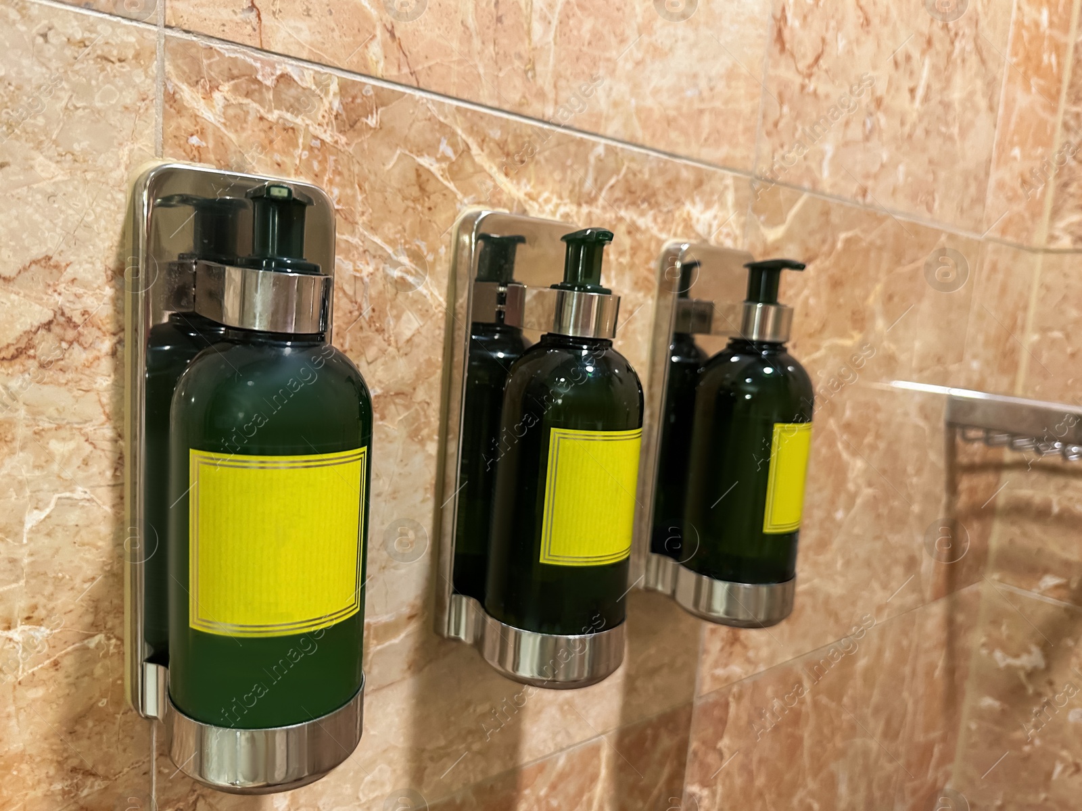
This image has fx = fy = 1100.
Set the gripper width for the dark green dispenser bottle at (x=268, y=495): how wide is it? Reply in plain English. Edge to edge, the dark green dispenser bottle at (x=268, y=495) spans 6.2 cm.
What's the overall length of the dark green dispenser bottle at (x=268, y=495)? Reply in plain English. The longest side of the dark green dispenser bottle at (x=268, y=495) is approximately 17.8 cm.
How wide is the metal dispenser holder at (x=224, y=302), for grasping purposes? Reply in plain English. To fit around the metal dispenser holder at (x=224, y=302), the fingers should spread 8.1 cm.
